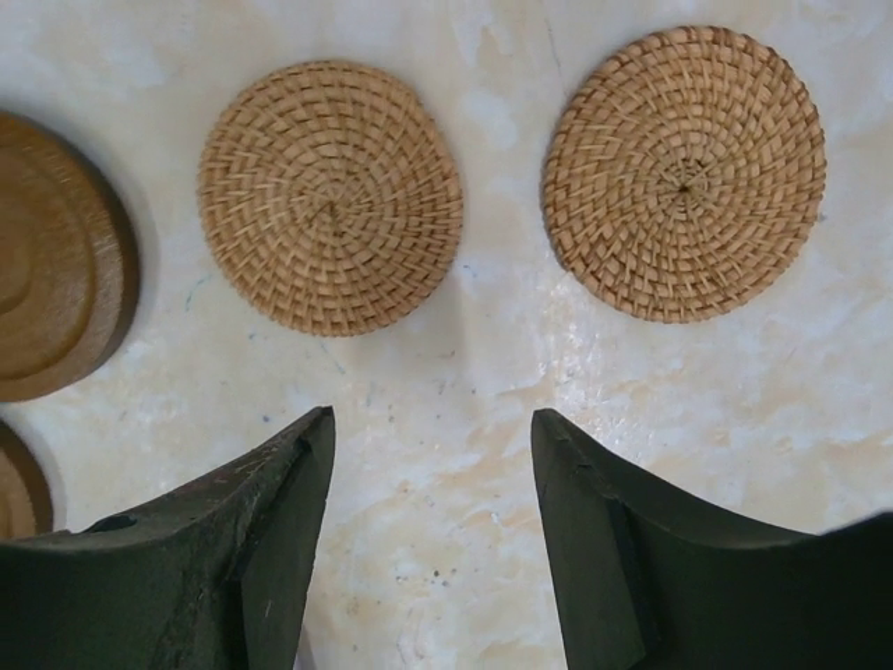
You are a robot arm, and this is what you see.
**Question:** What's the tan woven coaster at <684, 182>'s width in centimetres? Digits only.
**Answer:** 10.6

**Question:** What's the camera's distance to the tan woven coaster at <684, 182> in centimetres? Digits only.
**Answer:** 20.4

